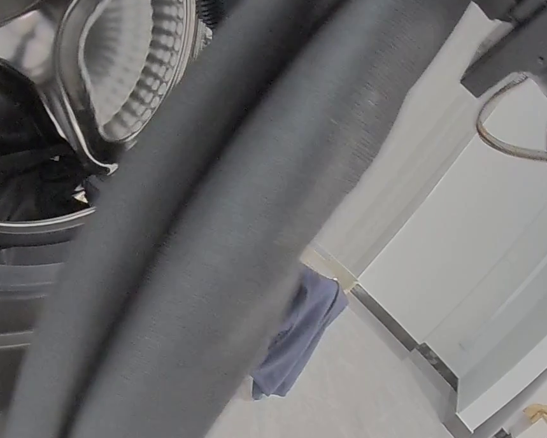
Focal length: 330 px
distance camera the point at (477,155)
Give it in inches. It's 88.4 inches away.
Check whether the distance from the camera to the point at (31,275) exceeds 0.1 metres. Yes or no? yes
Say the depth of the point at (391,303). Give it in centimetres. Its depth is about 237.1 centimetres.
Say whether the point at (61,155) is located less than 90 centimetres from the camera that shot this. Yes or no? yes
